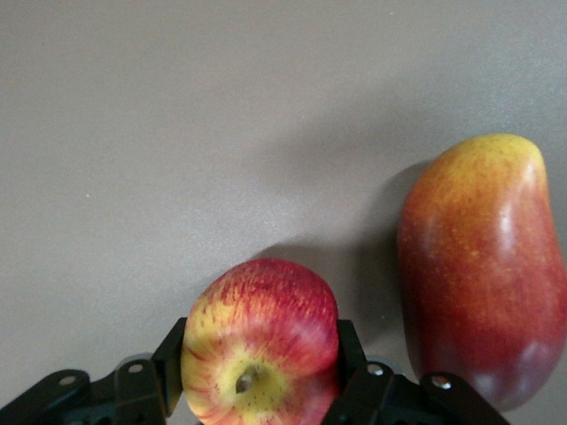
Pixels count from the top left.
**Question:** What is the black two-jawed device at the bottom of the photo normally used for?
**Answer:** Gripping and holding objects

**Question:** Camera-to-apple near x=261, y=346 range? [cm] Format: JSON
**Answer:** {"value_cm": 12.5}

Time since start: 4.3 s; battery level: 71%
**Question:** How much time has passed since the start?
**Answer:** 4.3 s

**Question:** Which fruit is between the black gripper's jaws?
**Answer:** The apple

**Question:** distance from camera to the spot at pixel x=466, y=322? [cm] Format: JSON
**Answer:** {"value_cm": 13.0}

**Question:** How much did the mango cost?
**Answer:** Can't tell from the photo

